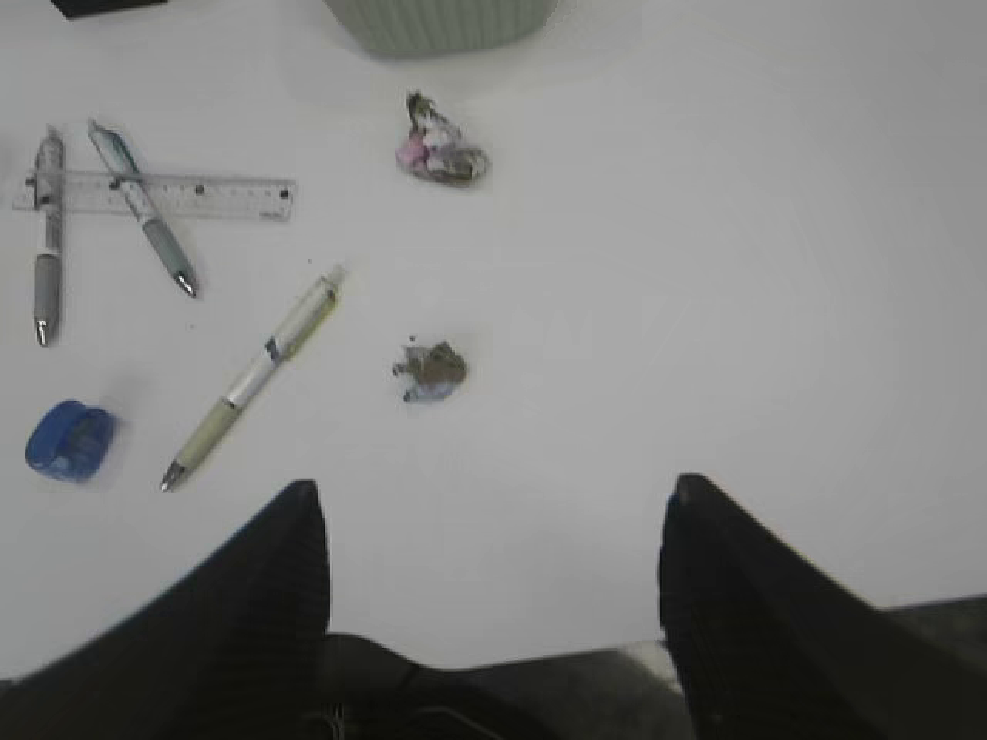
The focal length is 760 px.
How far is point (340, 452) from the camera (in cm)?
40.1
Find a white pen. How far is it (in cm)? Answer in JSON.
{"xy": [316, 301], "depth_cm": 42.1}
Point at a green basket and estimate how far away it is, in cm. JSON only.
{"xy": [389, 26], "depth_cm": 43.9}
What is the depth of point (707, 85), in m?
0.451
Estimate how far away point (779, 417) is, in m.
0.384
